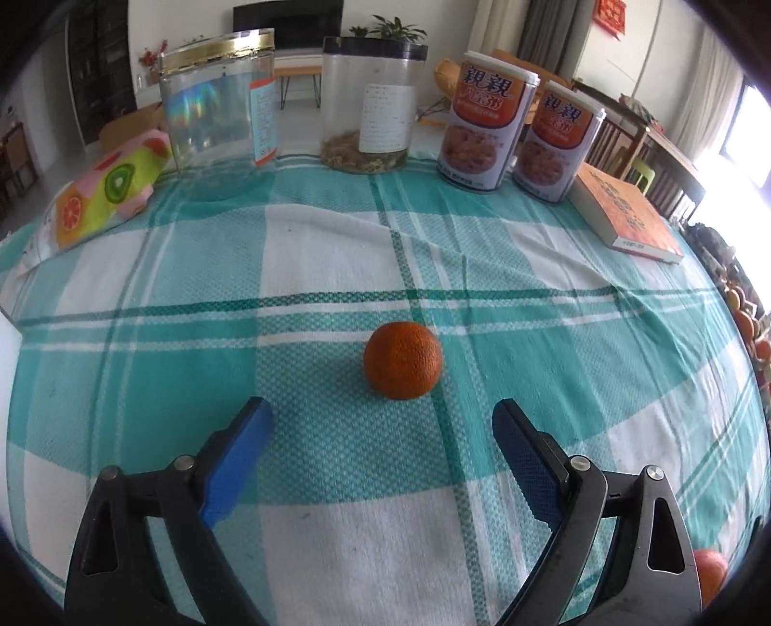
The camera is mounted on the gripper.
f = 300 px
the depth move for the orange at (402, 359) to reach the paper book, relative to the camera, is farther
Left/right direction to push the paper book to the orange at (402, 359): left.
